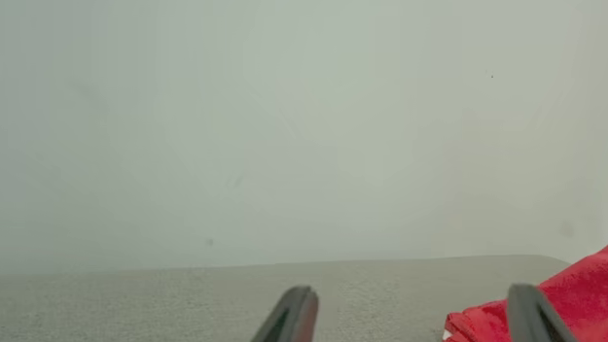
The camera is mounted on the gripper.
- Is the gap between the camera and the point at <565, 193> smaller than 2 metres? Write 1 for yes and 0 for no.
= 1
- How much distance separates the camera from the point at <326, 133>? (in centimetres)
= 69.7
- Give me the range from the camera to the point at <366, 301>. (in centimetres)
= 38.5
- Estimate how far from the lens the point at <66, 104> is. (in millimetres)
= 584
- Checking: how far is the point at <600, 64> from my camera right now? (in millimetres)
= 837
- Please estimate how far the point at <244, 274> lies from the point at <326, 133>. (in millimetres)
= 323
